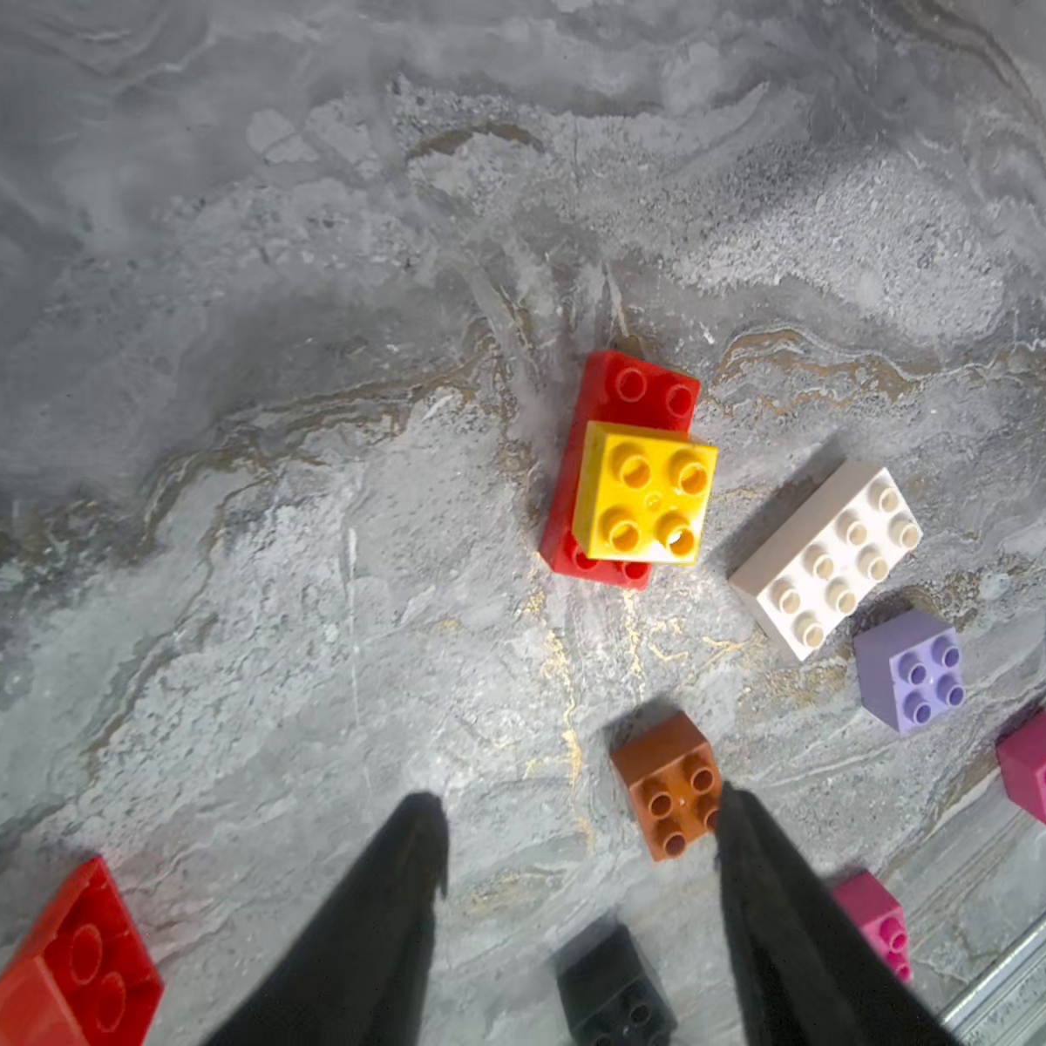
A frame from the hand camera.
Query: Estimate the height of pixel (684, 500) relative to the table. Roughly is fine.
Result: 4cm
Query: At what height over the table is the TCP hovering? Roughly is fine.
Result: 10cm
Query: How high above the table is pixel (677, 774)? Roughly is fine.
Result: 2cm
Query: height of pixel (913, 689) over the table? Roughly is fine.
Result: 2cm
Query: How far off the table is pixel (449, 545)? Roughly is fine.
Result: 0cm
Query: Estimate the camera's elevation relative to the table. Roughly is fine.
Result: 18cm
